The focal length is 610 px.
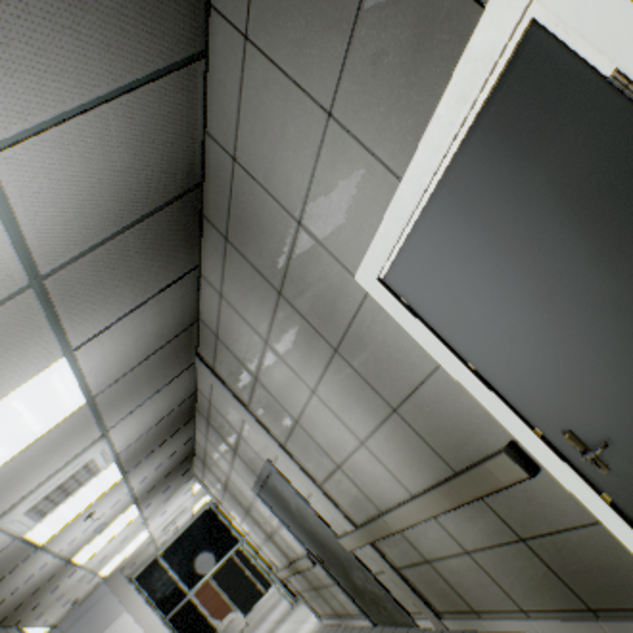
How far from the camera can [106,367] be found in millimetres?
4735

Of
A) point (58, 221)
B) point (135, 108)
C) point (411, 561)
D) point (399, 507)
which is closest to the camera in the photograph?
point (135, 108)

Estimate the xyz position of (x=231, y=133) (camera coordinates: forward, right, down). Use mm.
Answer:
(3009, -405, -913)

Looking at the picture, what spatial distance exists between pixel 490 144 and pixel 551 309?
642 mm

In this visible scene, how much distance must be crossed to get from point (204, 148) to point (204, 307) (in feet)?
6.60

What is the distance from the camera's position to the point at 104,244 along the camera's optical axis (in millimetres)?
3369

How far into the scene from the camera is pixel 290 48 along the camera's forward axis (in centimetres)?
225

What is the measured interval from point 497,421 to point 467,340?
0.50 metres

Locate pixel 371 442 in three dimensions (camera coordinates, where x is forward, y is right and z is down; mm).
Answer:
(4237, 396, 810)

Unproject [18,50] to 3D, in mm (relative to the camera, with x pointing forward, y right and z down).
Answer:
(2034, -949, -870)

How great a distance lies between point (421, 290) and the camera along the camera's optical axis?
2.61 m

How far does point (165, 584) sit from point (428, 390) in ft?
49.7

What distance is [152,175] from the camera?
3156 millimetres

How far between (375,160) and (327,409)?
2511mm

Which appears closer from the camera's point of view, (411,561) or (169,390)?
(411,561)

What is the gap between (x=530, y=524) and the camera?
10.7 ft

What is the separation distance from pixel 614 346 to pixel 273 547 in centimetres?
903

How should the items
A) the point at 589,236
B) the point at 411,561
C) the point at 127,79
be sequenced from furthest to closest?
the point at 411,561, the point at 127,79, the point at 589,236

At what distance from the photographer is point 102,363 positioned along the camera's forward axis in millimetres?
4625

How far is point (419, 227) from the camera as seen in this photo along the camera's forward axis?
233 centimetres

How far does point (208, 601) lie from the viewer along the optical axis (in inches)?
1122

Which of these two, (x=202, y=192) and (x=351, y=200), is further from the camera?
(x=202, y=192)

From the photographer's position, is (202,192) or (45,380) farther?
(45,380)
